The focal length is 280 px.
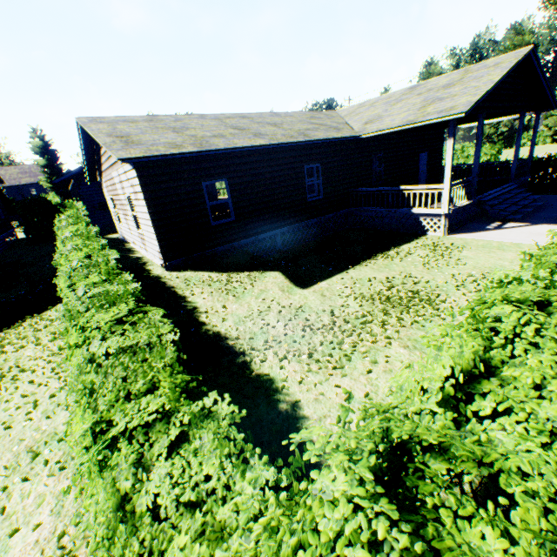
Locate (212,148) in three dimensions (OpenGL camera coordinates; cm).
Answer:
(-210, 416, -890)

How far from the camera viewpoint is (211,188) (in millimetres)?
20500

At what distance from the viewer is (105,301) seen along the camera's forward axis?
5.06 m

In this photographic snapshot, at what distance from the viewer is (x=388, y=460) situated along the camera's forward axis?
1761 mm

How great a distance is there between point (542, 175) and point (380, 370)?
69.1ft

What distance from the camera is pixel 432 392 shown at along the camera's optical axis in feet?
6.50

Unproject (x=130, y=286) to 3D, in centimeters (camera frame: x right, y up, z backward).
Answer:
(-296, -16, -555)

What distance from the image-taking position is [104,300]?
5.41 metres

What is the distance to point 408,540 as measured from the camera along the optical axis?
1.22 m

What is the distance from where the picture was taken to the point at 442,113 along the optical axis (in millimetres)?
10031

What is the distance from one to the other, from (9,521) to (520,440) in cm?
561

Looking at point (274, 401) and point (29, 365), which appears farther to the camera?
point (29, 365)

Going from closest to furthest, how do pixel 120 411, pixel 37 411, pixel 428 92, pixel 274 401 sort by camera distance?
pixel 120 411, pixel 274 401, pixel 37 411, pixel 428 92

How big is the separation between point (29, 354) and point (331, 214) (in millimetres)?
12582

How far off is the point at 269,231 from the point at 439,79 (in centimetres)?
1147

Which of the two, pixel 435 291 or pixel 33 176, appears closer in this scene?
pixel 435 291

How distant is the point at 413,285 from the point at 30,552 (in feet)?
28.5

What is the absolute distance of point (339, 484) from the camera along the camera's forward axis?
57.0 inches

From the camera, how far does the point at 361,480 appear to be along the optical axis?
5.76 ft

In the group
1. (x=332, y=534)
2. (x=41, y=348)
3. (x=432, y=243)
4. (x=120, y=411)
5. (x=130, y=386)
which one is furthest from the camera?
(x=432, y=243)

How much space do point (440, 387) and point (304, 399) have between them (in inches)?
112

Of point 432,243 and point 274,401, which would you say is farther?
point 432,243

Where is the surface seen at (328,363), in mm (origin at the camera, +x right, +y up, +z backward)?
(974, -1651, -5418)
